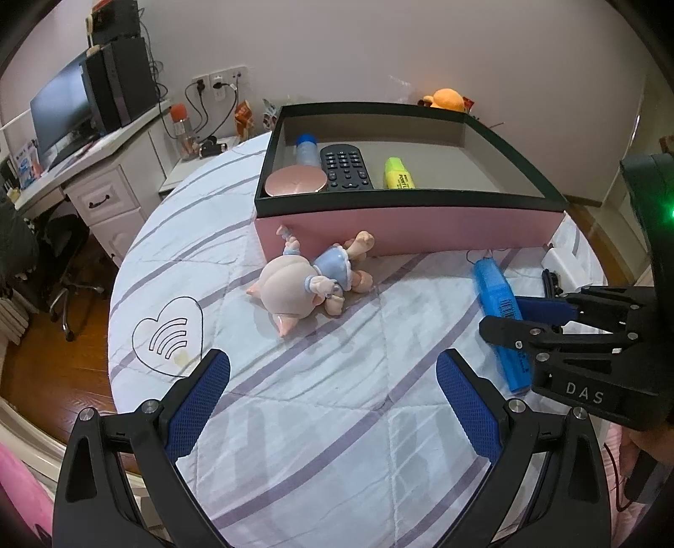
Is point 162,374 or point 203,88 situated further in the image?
point 203,88

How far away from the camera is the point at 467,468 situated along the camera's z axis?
9.8 cm

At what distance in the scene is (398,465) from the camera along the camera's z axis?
0.105 meters

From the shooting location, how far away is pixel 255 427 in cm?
11.9

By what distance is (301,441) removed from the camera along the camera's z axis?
0.377ft

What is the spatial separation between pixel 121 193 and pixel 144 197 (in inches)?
4.05

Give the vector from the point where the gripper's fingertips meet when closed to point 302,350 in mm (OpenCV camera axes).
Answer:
(-17, 9, 18)

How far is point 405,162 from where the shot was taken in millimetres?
287

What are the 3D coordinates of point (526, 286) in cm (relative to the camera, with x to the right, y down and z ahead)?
(16.4, 0.8, 17.4)

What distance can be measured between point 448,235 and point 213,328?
18.2 centimetres

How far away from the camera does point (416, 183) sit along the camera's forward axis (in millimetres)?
256

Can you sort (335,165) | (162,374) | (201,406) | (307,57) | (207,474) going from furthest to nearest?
(307,57), (335,165), (162,374), (207,474), (201,406)

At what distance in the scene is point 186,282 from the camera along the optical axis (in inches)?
7.01

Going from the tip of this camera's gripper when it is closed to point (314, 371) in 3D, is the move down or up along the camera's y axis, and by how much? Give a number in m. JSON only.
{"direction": "down", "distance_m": 0.019}

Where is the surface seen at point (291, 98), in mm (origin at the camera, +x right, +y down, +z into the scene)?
(-173, -775, 928)

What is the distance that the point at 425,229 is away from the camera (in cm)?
17.8

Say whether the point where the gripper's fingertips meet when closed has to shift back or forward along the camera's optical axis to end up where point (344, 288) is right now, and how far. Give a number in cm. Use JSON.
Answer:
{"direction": "forward", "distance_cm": 3.4}

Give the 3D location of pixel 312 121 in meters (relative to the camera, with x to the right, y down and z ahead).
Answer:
(-0.025, -0.210, 0.305)

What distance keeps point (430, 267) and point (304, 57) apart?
43.13 inches

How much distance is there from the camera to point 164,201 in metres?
0.260

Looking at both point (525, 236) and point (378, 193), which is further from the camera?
point (525, 236)

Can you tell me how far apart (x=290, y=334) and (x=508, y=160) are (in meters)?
0.308

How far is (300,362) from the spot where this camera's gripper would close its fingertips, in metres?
0.026

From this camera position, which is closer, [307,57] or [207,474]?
[207,474]

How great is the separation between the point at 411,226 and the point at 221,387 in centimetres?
15.4

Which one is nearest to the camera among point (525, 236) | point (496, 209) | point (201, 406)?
point (201, 406)

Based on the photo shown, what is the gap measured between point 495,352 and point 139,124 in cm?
108.6
